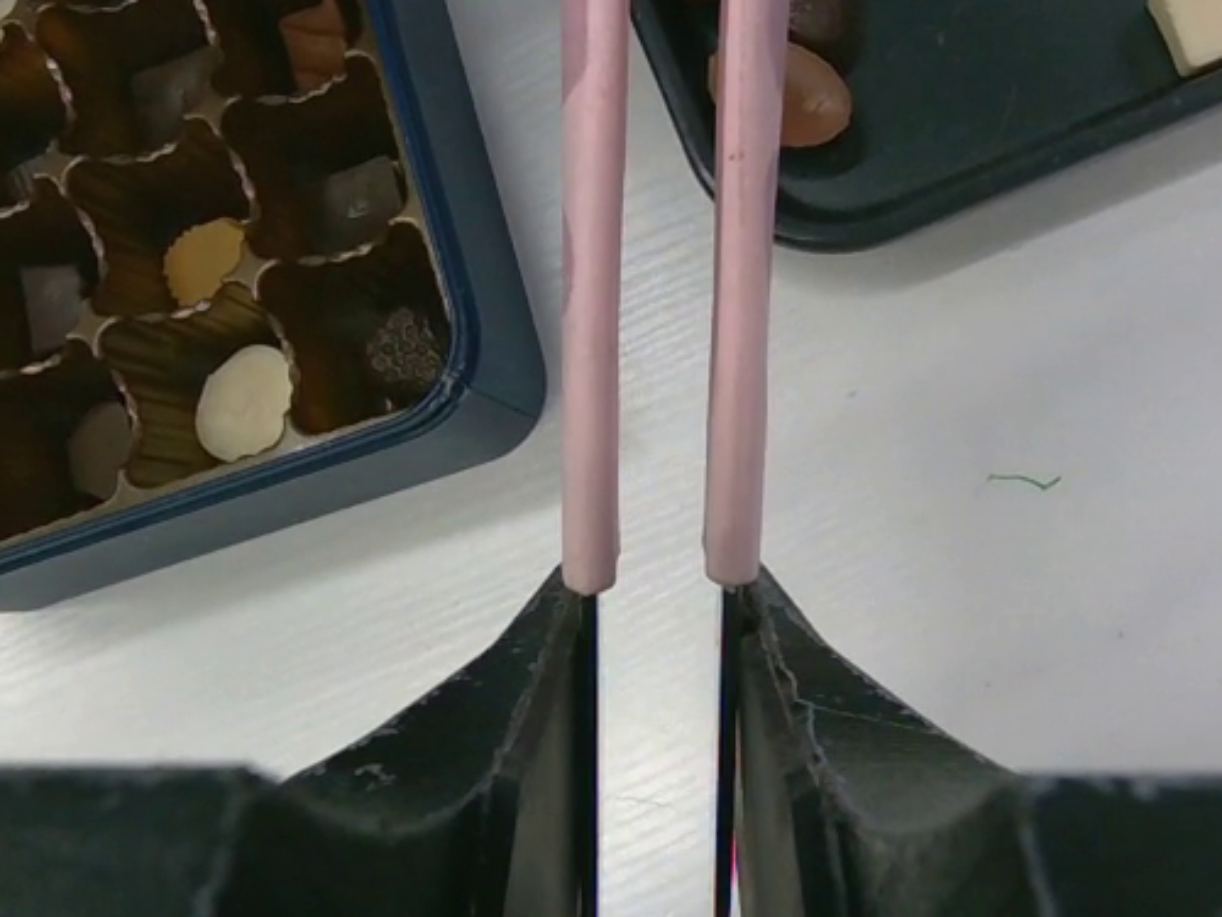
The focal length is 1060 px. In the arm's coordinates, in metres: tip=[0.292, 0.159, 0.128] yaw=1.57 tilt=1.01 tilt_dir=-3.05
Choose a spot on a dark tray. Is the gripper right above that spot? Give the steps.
Dark tray: pixel (1010, 77)
Where the gripper would land: (736, 583)
Offset right in the picture ≈ 0.071 m
Offset up in the picture ≈ 0.128 m
Picture right, in the arm's axes = (cos(yaw), sin(yaw)) = (cos(1.57), sin(1.57)) = (0.001, 1.000)
Picture up, in the arm's axes = (-sin(yaw), cos(yaw)) = (-1.000, 0.001)
Move = offset right · picture right + offset up · picture up = 0.071 · (0.001, 1.000) + 0.128 · (-1.000, 0.001) = (-0.128, 0.071) m
New position = tip + move = (0.292, 0.159) + (-0.128, 0.071) = (0.164, 0.230) m
Distance to move = √((-0.128)² + 0.071²) = 0.146 m
Lined up (within 0.02 m)? 0.146 ≥ 0.02, so no
